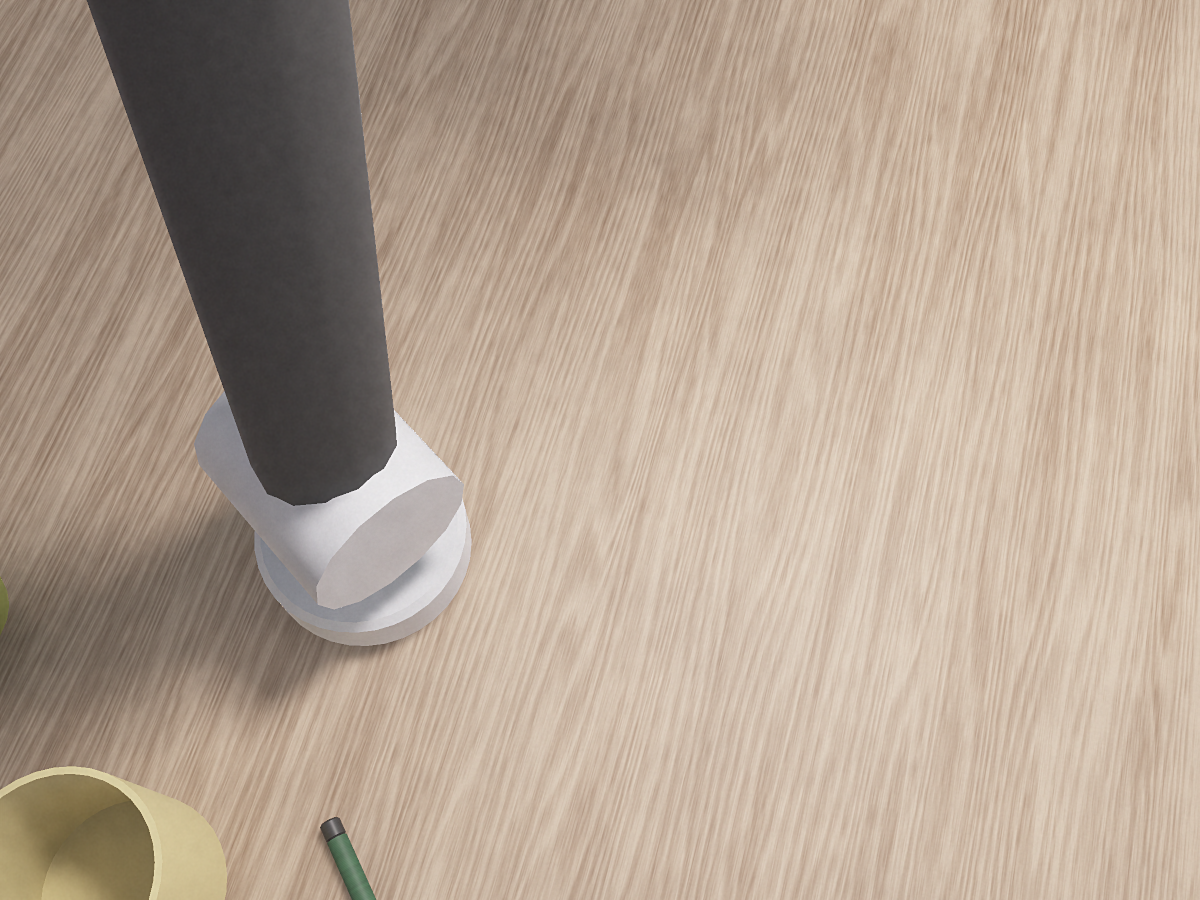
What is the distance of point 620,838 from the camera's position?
56.7 centimetres

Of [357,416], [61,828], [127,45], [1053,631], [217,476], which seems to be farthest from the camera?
[1053,631]

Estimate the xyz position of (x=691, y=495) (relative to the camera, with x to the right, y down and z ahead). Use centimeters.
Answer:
(4.9, 2.5, 63.7)

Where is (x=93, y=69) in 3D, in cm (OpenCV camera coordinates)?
(-32.1, -24.1, 74.8)

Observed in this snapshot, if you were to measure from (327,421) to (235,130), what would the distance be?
15.2 centimetres

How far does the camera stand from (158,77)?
28.0 cm

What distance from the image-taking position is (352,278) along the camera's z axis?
37.1 centimetres

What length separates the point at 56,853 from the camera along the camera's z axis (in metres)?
0.559

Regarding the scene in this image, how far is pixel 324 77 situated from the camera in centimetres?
29.7

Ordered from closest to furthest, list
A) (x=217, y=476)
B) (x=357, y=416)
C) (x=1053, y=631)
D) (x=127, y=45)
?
(x=127, y=45) < (x=357, y=416) < (x=217, y=476) < (x=1053, y=631)

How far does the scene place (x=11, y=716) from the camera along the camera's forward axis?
58.8cm

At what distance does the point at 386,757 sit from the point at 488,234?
1.005ft

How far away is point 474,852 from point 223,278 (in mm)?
328

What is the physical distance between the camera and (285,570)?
0.583m

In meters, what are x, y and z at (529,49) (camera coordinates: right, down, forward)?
(-0.045, -0.256, 0.757)

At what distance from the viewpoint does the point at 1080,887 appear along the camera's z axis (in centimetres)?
55.9

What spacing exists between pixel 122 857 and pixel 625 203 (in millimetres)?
444

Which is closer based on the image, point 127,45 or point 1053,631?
point 127,45

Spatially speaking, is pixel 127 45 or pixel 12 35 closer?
pixel 127 45

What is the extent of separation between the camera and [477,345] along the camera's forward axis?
0.672 m

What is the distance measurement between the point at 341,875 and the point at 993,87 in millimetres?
598

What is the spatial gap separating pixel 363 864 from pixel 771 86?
514 mm
